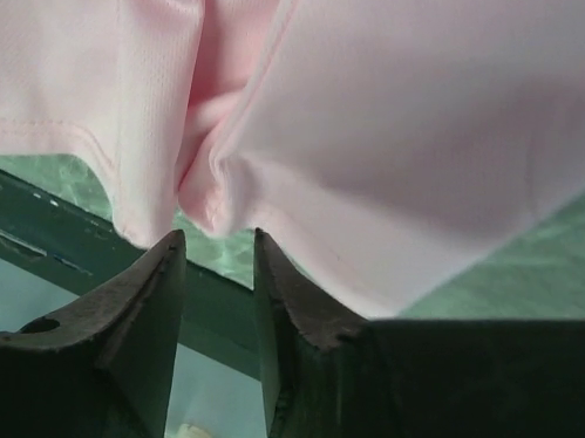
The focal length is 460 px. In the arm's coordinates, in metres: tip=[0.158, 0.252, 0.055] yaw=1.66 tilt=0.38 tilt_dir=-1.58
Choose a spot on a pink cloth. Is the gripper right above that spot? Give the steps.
Pink cloth: at (356, 81)
Going straight down, the gripper lands at: (245, 188)
Gap right in the image ≈ 0.029 m
Gap up in the image ≈ 0.046 m
Image right, in the arm's axes = (cos(yaw), sin(yaw)) = (cos(1.66), sin(1.66)) = (-0.089, 0.996)
Image up, in the arm's axes = (-sin(yaw), cos(yaw)) = (-0.996, -0.089)
Move = gap right * image right + gap up * image up = 0.029 * (-0.089, 0.996) + 0.046 * (-0.996, -0.089) = (-0.048, 0.025) m
New position = tip + move = (0.158, 0.252) + (-0.048, 0.025) = (0.110, 0.277) m
Distance to move = sqrt((-0.048)^2 + 0.025^2) = 0.054 m
Lined up (within 0.02 m)? 0.054 >= 0.02, so no
